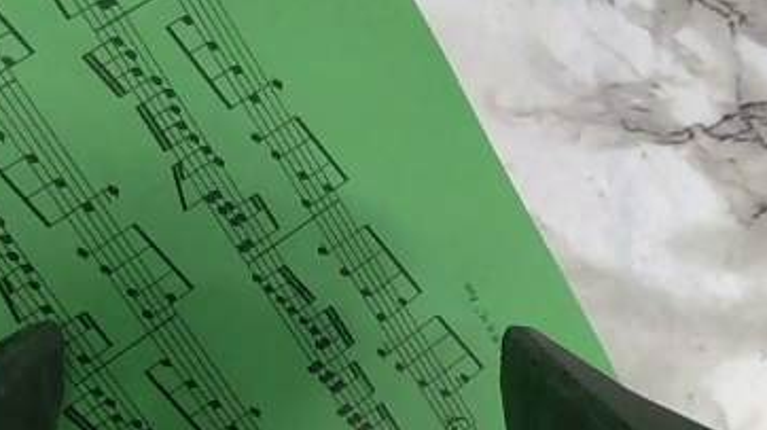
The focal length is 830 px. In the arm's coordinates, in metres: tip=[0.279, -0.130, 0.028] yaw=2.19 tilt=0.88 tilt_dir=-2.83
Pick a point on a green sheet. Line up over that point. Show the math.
Green sheet: pixel (24, 18)
Where the gripper would land: (252, 331)
Gap right in the picture ≈ -0.042 m
Gap up in the picture ≈ 0.058 m
Picture right, in the arm's axes = (cos(yaw), sin(yaw)) = (cos(2.19), sin(2.19)) = (-0.580, 0.814)
Picture up, in the arm's axes = (-sin(yaw), cos(yaw)) = (-0.814, -0.580)
Move = gap right · picture right + gap up · picture up = -0.042 · (-0.580, 0.814) + 0.058 · (-0.814, -0.580) = (-0.023, -0.068) m
Goal = tip + move = (0.279, -0.130) + (-0.023, -0.068) = (0.256, -0.198) m
Length of the move = √((-0.023)² + (-0.068)²) = 0.072 m
Lined up to begin with (within 0.02 m)? 0.072 ≥ 0.02, so no
